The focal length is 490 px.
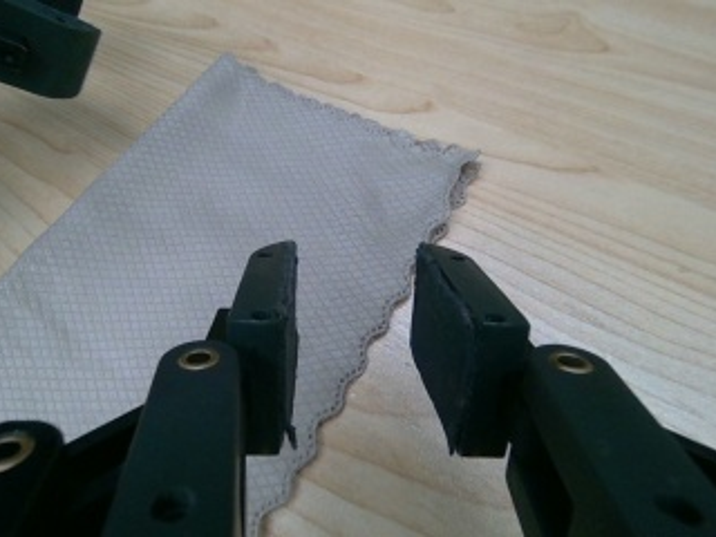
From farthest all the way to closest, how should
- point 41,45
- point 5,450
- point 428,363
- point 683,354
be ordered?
point 683,354 > point 41,45 > point 428,363 > point 5,450

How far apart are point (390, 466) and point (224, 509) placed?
0.093 metres

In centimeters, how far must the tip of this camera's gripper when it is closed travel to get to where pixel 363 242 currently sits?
5.7

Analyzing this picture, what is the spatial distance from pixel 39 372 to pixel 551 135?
0.198 meters

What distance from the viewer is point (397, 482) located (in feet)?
0.431

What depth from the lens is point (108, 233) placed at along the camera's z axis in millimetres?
176

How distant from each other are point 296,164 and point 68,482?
0.145m

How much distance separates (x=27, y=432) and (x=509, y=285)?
13.5cm

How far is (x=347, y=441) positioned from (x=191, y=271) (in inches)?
3.10

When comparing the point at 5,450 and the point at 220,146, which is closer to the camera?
the point at 5,450

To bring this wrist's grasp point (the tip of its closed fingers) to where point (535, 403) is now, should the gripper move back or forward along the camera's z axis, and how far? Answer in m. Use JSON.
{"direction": "back", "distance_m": 0.043}

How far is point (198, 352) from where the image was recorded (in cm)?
7.2

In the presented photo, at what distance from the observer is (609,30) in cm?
21.0

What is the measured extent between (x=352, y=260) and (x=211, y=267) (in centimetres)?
4.9

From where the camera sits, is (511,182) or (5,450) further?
(511,182)

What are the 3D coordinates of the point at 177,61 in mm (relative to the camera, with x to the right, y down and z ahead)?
(-84, -97, 220)

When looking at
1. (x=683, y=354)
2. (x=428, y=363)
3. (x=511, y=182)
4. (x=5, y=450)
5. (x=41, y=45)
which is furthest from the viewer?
(x=511, y=182)

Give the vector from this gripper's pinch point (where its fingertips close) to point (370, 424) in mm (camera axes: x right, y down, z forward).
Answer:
(4, 36, 26)

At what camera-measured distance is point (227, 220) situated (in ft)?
0.575

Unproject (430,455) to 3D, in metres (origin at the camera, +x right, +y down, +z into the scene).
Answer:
(0.020, 0.051, 0.134)

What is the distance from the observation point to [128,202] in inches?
7.15

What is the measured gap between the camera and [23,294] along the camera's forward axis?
0.537ft

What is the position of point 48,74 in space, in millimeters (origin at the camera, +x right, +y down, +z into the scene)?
(-88, -55, 130)

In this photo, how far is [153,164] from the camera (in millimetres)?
190

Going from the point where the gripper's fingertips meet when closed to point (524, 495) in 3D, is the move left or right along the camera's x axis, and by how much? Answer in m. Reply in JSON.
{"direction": "right", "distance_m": 0.024}

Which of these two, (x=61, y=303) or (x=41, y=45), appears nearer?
(x=41, y=45)

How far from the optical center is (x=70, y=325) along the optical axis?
0.159m
